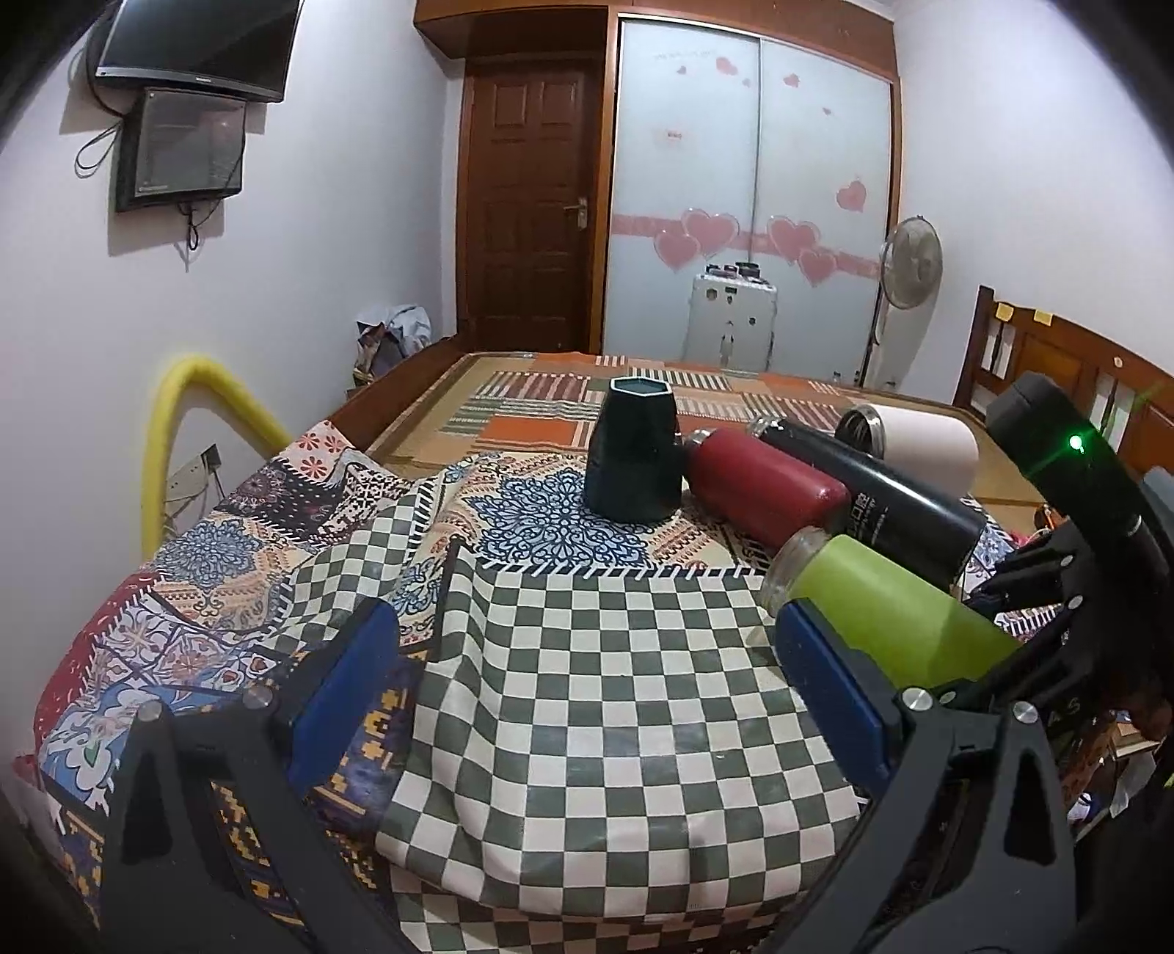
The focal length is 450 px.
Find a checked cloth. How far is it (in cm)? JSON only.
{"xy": [610, 705], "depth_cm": 18.0}
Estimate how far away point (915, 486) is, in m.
0.245
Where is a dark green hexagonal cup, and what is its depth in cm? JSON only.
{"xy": [635, 448], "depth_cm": 29.6}
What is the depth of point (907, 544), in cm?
23.3
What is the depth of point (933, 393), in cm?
155.8
